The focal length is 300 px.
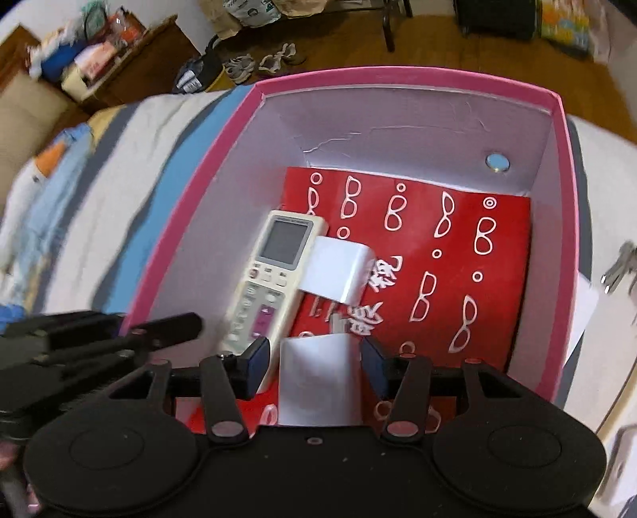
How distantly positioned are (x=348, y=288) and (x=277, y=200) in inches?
4.00

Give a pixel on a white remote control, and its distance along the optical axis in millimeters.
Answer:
(274, 274), 214 millimeters

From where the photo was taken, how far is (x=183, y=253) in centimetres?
17.5

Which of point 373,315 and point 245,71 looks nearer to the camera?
point 373,315

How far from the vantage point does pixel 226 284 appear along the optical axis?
21.4 centimetres

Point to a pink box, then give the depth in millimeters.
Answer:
(398, 75), 139 millimeters

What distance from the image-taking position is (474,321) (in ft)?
0.504

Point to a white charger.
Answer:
[338, 273]

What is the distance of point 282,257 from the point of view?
217mm

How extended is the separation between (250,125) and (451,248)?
0.162 metres

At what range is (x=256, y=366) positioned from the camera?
4.46 inches

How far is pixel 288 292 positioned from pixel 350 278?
1.83 inches

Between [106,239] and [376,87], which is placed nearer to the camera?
[376,87]

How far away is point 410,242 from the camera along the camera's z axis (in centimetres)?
19.2

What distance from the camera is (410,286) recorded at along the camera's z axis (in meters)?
0.181

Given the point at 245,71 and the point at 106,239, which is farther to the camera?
the point at 245,71

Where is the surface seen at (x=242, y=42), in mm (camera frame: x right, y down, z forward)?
(-418, -1326, 1248)

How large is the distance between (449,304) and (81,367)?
8.02 inches

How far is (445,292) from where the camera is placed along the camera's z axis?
0.554 ft

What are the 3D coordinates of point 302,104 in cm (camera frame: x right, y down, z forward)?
(-1.0, -12.7, 19.3)
